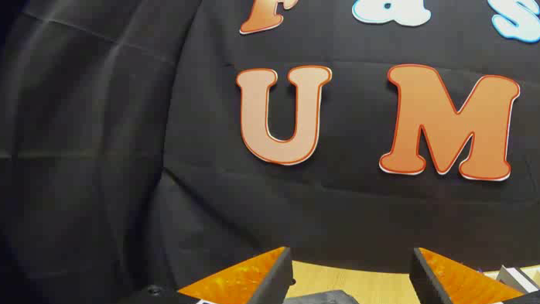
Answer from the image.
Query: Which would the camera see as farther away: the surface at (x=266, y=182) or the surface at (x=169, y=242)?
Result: The surface at (x=169, y=242).
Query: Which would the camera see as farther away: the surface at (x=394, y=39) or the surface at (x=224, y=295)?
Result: The surface at (x=394, y=39).
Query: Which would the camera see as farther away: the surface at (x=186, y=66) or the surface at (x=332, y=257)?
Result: The surface at (x=186, y=66).
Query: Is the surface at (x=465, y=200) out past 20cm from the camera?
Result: Yes.
